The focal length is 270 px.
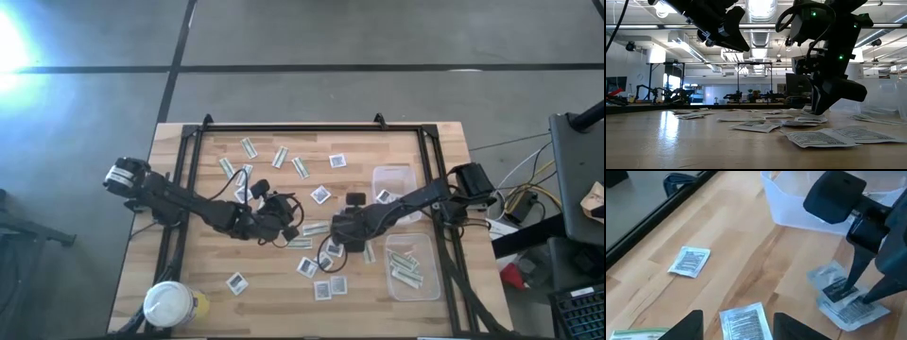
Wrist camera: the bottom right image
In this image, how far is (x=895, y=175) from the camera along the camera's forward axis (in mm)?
463

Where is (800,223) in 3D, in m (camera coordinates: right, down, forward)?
(0.062, -0.046, 0.406)

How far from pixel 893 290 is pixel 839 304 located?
5.5 centimetres

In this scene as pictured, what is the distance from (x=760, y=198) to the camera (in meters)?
0.49

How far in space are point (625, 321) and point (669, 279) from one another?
0.08 m

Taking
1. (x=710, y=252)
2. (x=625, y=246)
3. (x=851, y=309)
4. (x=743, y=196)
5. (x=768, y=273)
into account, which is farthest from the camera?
(x=743, y=196)

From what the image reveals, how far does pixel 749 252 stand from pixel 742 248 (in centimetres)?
1.4

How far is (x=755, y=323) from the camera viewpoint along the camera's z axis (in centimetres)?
29.5

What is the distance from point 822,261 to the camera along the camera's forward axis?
358 millimetres

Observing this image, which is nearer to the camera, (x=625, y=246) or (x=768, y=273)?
(x=768, y=273)

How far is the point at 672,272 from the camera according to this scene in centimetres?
38.0

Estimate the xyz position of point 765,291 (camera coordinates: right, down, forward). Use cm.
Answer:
(1.0, 4.5, 33.0)

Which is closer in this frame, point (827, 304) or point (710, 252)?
point (827, 304)

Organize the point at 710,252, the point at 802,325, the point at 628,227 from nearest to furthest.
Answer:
1. the point at 802,325
2. the point at 710,252
3. the point at 628,227

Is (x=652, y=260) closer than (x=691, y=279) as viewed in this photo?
No

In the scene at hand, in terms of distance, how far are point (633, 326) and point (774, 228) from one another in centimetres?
25.0

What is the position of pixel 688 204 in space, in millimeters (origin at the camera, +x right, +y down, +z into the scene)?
(-136, -102, 524)

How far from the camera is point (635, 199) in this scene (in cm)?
247.7

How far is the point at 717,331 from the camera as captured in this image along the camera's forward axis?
0.30 m

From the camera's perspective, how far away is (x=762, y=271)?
0.36 m

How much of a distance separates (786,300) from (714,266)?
119mm

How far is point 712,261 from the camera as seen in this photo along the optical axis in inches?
15.29

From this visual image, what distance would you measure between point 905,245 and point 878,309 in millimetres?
139
